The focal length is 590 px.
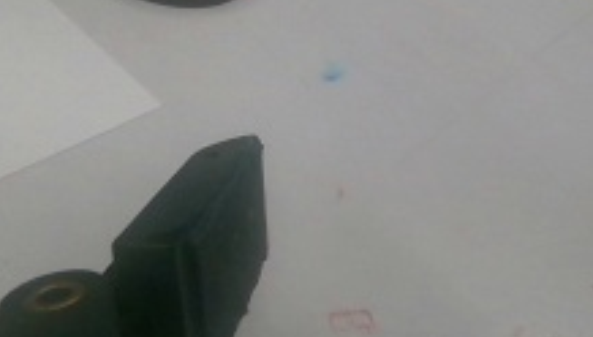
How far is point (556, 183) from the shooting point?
0.23 metres

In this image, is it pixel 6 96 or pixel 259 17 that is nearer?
pixel 6 96

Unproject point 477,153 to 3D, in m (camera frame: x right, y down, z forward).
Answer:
(0.073, -0.006, 0.232)

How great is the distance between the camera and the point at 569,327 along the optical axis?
18.7cm

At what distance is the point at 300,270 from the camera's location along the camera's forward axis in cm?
17.5

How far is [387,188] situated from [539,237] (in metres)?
0.06

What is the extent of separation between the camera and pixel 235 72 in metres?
0.22

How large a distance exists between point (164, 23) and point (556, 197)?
16.7 centimetres

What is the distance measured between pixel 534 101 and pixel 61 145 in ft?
0.66

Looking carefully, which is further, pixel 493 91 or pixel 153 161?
pixel 493 91

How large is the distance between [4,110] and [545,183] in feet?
0.63

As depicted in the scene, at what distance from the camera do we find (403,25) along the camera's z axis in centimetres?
27.7

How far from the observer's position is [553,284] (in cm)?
19.7

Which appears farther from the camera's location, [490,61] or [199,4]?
[490,61]

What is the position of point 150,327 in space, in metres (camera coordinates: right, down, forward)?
(-0.016, 0.018, 0.072)

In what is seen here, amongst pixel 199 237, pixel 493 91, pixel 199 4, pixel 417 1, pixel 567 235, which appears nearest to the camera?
pixel 199 237

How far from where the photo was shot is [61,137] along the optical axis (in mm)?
183

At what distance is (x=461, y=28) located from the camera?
11.45 inches

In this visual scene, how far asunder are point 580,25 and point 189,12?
23.5cm

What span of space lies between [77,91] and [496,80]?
179 mm

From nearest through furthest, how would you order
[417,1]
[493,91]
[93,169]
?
[93,169]
[493,91]
[417,1]

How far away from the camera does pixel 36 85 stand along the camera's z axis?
194 mm

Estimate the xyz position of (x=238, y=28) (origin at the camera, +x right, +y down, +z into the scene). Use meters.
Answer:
(-0.022, -0.055, 0.239)
